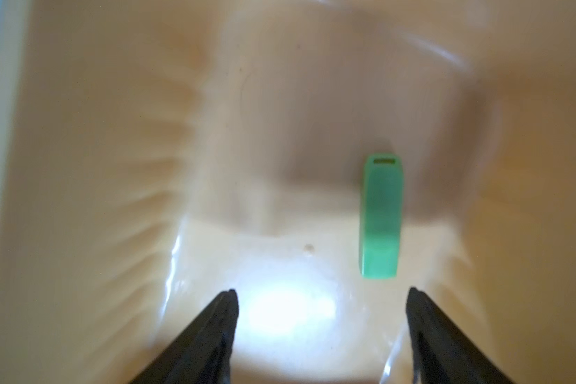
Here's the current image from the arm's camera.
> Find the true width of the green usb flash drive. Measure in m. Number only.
0.019
